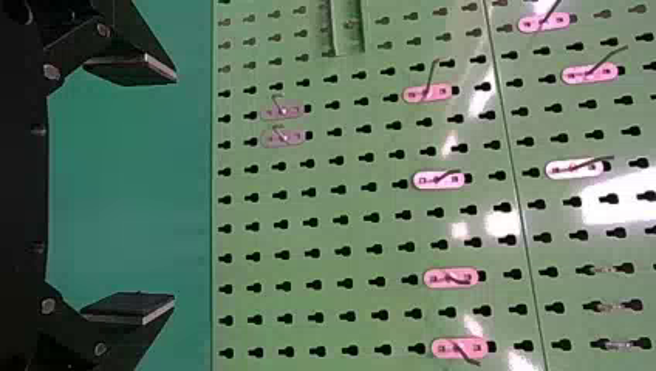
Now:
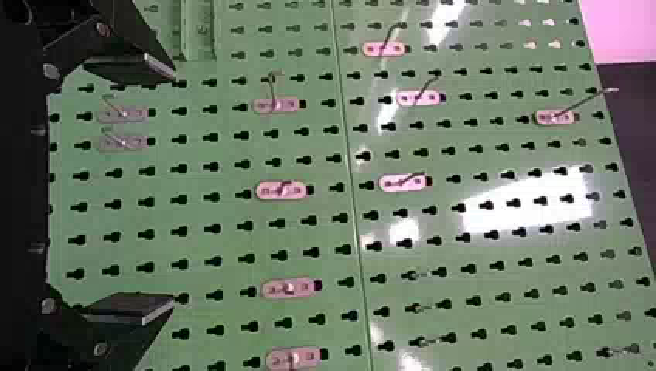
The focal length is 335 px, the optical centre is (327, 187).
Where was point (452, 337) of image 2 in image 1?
[645, 343]
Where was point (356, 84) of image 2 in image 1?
[513, 64]
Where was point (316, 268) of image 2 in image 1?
[479, 258]
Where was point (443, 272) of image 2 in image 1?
[629, 269]
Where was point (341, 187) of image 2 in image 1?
[501, 175]
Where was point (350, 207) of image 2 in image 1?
[513, 196]
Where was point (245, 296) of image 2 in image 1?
[406, 283]
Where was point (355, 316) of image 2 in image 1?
[524, 309]
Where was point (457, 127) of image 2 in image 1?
[641, 103]
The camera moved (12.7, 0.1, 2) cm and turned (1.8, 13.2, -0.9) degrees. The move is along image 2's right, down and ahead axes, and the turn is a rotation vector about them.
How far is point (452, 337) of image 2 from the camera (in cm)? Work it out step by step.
Match in image 1: (645, 343)
Lens distortion: small
With the camera's turn undone = (645, 343) rotated by (-1.8, -13.2, 0.9) degrees = (524, 333)
Parallax in x = 524 - 452 = 72 px
Pixels from centre = 524 - 327 = 197 px
Depth = (focal length · move right - pixels from centre · move ahead) / parallax = (335 · 12.7 - 197 · 2) / 72 = (4254.5 - 394) / 72 = 3860.5 / 72 = 53.6 cm
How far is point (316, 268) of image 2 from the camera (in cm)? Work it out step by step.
Match in image 1: (479, 258)
Lens distortion: small
With the camera's turn undone = (479, 258) rotated by (-1.8, -13.2, 0.9) degrees = (393, 265)
Parallax in x = 393 - 316 = 77 px
Pixels from centre = 393 - 327 = 66 px
Depth = (focal length · move right - pixels from centre · move ahead) / parallax = (335 · 12.7 - 66 · 2) / 77 = (4254.5 - 132) / 77 = 4122.5 / 77 = 53.5 cm
